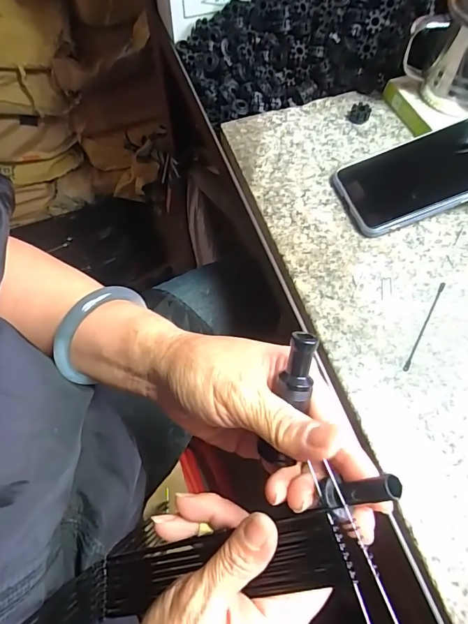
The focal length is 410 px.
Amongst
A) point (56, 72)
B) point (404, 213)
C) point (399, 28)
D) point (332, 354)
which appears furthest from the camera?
point (56, 72)

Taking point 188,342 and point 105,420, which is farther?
point 105,420

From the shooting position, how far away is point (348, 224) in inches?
13.78

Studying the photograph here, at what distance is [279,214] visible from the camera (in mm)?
354

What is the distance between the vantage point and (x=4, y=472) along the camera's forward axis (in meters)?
0.195

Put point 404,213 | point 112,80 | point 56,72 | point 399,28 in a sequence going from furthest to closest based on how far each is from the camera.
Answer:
point 112,80 > point 56,72 > point 399,28 > point 404,213

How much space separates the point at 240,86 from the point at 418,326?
0.977 ft

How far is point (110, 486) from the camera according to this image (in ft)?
1.009

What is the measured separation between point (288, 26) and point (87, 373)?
0.386 m

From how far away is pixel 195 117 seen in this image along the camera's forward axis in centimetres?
66.3

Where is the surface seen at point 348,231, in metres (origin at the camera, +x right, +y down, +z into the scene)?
(0.098, -0.069, 0.347)

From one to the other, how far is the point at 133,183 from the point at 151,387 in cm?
109.5

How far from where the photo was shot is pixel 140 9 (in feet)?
2.784

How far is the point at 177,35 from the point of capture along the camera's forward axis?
0.460 meters

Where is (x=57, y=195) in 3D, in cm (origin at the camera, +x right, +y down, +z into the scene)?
(-54.3, -35.8, 124.7)

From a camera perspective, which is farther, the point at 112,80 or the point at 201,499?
the point at 112,80

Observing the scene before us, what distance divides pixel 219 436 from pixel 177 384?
4.7cm

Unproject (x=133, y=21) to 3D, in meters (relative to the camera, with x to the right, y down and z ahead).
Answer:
(-0.216, -0.627, 0.873)

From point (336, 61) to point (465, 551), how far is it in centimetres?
43.8

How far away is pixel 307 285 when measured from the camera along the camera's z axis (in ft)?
1.066

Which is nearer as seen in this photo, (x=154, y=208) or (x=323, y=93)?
(x=323, y=93)

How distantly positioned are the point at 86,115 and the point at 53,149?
0.149 metres

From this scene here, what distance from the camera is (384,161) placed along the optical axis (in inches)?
14.39
